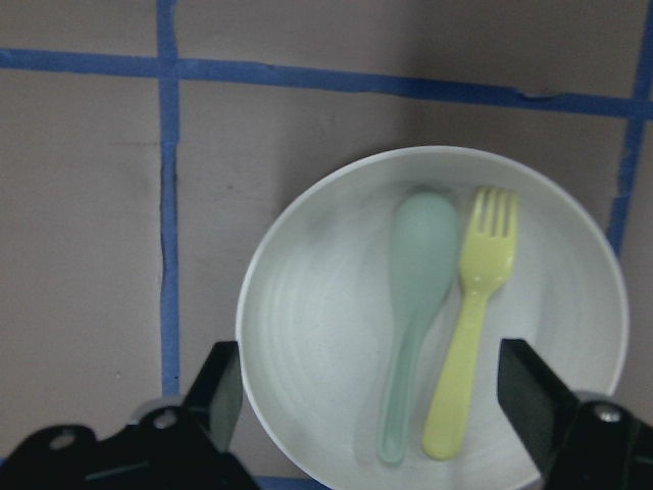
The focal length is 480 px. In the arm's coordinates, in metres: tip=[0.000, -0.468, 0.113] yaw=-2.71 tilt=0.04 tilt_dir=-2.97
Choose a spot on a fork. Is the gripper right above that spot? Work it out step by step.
Fork: pixel (491, 235)
Spot straight below the gripper: (353, 271)
Error right in the image ≈ 0.069 m
Error up in the image ≈ 0.023 m
Image right, in the arm's axes = (cos(yaw), sin(yaw)) = (cos(-2.71), sin(-2.71)) = (-0.908, -0.418)
Image up, in the arm's axes = (-sin(yaw), cos(yaw)) = (0.418, -0.908)
Move = error right * image right + error up * image up = 0.069 * (-0.908, -0.418) + 0.023 * (0.418, -0.908) = (-0.053, -0.050) m
New position = tip + move = (0.000, -0.468) + (-0.053, -0.050) = (-0.053, -0.518) m
Distance to move = sqrt((-0.053)^2 + (-0.050)^2) = 0.073 m
Lined up (within 0.02 m)? 0.073 >= 0.02, so no
